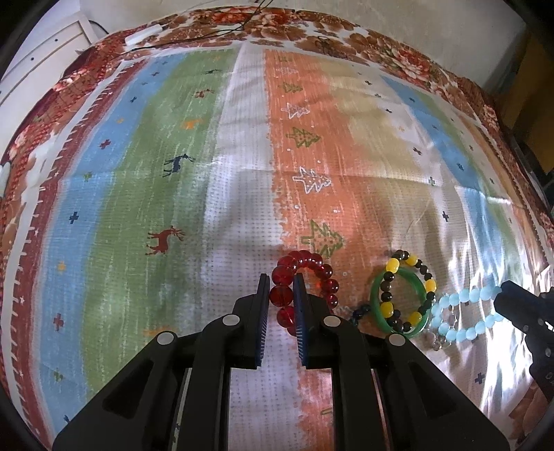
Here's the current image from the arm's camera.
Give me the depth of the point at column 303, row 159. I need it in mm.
It's about 231 millimeters away.
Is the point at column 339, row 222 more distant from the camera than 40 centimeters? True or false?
False
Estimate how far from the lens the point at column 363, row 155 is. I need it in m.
Maybe 0.250 meters.
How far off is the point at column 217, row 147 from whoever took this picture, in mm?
218 millimeters, roughly.
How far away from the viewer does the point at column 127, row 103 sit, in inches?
Its depth is about 9.5 inches.
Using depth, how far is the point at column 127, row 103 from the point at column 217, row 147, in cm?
Looks like 22.5 centimeters.
